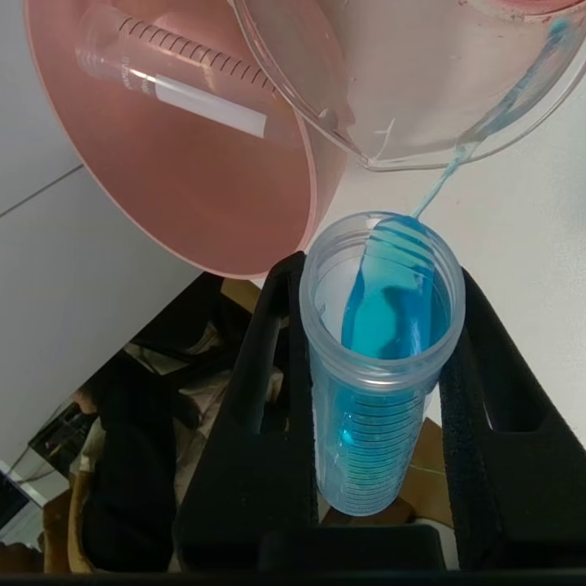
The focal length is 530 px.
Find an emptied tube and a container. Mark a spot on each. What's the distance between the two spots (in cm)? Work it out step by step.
Emptied tube: at (206, 82), depth ≈ 22.4 cm
Container: at (369, 389), depth ≈ 10.1 cm
Offset across the image ≈ 12.3 cm
Depth offset = 22.4 - 10.1 = 12.3 cm
Straight-line distance = √(offset across the image² + depth offset²) = √(12.3² + 12.3²) = 17.4 cm
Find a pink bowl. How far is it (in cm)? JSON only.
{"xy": [224, 192], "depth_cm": 28.1}
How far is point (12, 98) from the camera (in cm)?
31.8
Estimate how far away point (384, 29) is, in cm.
21.8
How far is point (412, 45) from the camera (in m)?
0.22
